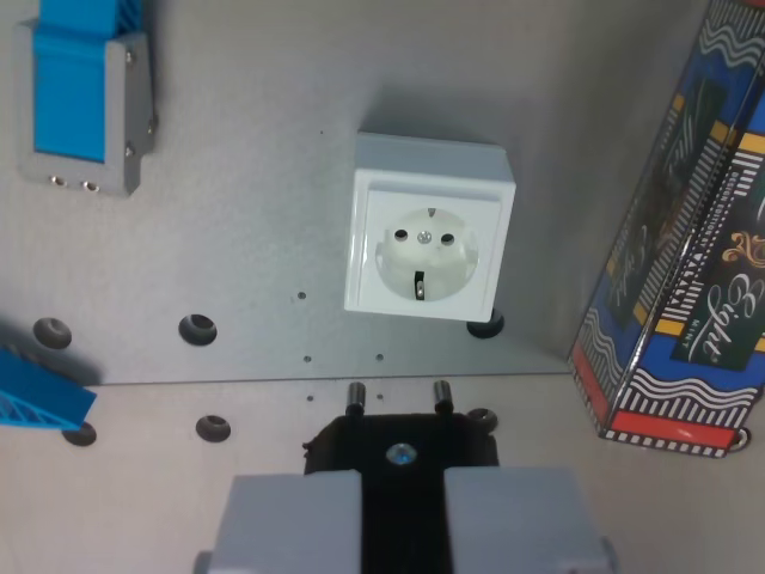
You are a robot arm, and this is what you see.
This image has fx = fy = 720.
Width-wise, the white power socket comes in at 2.3 inches.
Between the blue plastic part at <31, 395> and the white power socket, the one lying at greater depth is the blue plastic part.
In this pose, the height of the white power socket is 2.0 inches.
